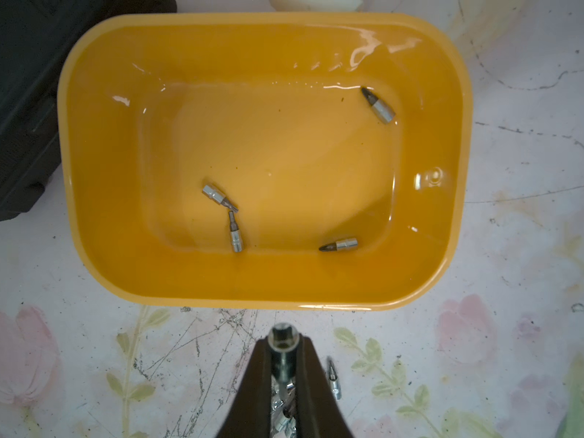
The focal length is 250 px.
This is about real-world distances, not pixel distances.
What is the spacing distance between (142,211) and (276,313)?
14.8 cm

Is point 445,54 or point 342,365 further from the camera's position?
point 342,365

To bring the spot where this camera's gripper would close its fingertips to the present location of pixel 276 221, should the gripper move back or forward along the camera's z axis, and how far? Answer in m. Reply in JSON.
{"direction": "forward", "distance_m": 0.120}

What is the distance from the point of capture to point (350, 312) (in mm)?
234

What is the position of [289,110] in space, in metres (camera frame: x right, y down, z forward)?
(-0.002, -0.084, 0.202)

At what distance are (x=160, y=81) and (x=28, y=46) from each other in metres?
0.074

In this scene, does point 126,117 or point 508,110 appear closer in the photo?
point 126,117

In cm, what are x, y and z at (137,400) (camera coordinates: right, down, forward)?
(-15.7, 17.1, 24.6)

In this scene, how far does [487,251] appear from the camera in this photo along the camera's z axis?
0.739 feet

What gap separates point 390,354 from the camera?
0.240 meters

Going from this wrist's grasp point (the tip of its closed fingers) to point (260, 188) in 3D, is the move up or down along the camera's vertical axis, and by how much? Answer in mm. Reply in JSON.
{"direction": "up", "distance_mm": 74}

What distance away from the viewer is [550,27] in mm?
198

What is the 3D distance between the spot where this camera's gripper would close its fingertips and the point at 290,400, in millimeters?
186

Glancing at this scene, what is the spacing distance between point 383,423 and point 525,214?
225 mm

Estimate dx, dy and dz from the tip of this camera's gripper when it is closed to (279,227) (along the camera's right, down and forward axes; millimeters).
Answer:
(-8, -42, 121)

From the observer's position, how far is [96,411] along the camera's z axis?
24.7 centimetres

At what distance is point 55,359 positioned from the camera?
0.238 m

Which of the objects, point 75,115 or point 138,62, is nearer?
point 75,115

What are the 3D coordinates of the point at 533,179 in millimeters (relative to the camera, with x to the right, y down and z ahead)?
(204, -31, 216)

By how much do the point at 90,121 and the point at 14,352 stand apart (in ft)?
0.812

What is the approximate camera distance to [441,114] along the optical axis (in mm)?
160

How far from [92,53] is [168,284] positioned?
143 millimetres

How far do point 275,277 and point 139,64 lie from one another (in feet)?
0.571

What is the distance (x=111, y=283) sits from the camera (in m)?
0.157

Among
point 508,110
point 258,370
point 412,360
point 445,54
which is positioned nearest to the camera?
point 258,370

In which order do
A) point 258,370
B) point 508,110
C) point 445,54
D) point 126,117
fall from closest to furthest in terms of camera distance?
point 258,370
point 445,54
point 126,117
point 508,110

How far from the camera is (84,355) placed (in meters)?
0.238
